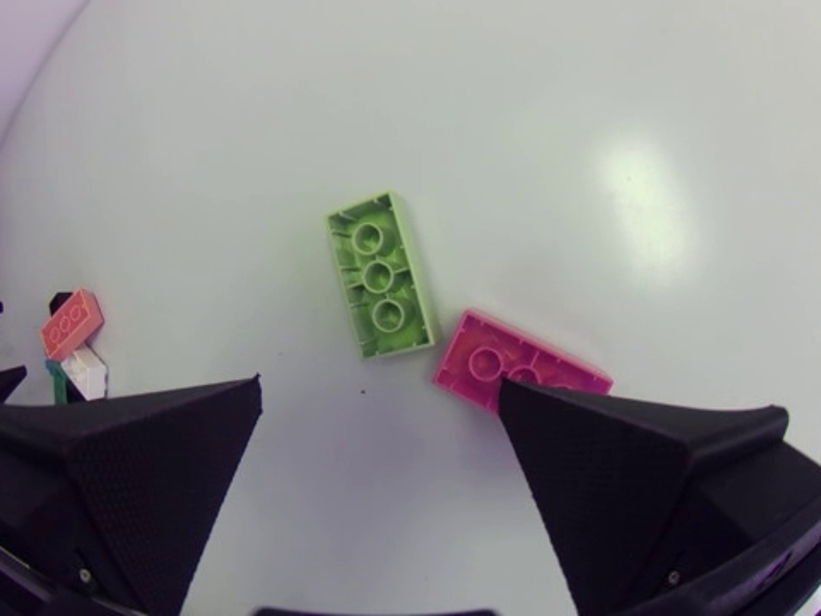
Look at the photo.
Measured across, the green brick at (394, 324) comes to 32 mm.
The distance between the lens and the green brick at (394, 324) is 158 mm.
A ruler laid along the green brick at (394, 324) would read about 63 mm.
